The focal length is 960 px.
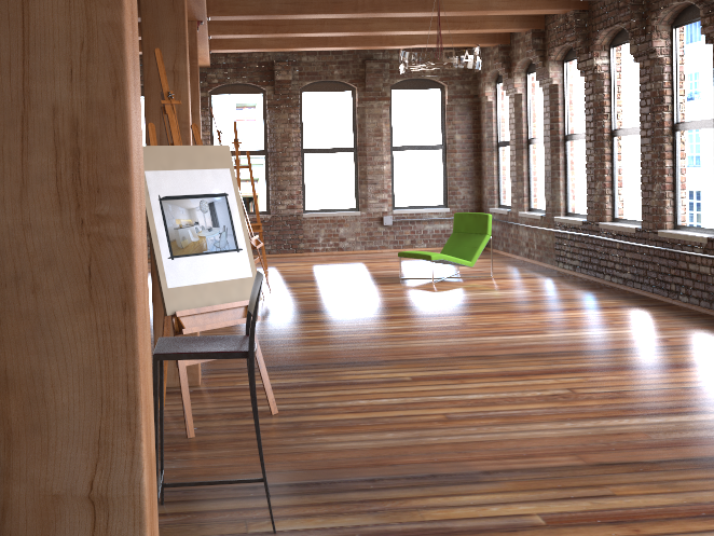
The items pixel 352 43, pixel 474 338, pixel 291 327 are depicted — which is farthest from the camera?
pixel 352 43

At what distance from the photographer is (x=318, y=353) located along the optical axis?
733cm

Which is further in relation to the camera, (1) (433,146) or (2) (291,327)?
(1) (433,146)

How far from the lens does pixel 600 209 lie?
36.6 ft

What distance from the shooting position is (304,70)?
1527 cm

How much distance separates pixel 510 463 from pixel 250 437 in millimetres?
1376

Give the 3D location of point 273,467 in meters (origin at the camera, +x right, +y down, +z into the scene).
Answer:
(-0.40, 0.94, 4.57)

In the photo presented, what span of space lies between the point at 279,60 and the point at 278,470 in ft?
37.9

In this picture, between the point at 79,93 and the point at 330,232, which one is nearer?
the point at 79,93

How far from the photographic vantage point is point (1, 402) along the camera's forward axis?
1825mm

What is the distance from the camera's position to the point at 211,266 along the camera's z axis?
539 cm

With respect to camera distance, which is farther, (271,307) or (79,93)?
(271,307)

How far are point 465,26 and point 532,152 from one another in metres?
2.39

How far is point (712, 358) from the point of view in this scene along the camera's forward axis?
6.82m

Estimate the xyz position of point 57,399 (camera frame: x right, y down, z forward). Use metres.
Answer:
(-0.58, 0.26, 1.84)

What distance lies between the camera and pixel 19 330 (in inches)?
71.5

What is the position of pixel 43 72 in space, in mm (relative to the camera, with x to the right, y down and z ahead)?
(-597, -371, 1774)

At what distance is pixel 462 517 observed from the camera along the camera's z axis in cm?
390

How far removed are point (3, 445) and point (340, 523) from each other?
2.21 meters

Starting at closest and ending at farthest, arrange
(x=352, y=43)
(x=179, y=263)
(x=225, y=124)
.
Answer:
1. (x=179, y=263)
2. (x=352, y=43)
3. (x=225, y=124)

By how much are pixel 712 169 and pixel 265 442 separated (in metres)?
5.68

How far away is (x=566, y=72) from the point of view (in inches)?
485

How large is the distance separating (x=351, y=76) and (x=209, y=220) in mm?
10368
